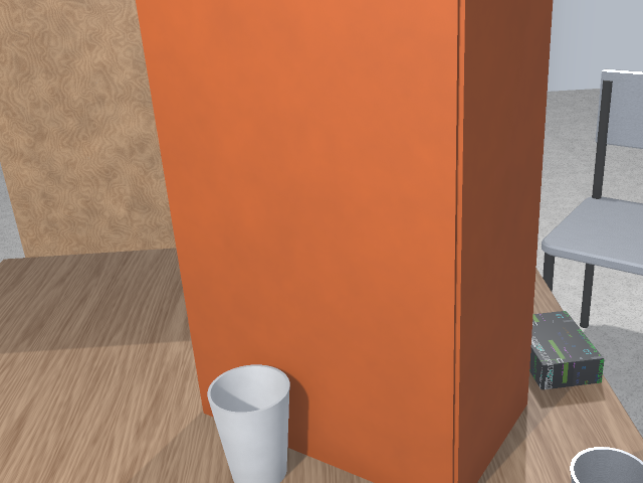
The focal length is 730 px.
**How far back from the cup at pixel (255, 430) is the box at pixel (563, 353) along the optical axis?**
16.6cm

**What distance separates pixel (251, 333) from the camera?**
77.3cm

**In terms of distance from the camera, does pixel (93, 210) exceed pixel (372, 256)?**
yes

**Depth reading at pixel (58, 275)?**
125.7cm

